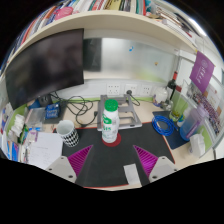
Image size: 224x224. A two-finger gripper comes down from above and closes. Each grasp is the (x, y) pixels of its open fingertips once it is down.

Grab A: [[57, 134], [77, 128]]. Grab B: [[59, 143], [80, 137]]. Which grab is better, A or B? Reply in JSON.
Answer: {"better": "A", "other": "slips"}

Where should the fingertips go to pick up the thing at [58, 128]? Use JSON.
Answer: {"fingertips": [[58, 136], [76, 126]]}

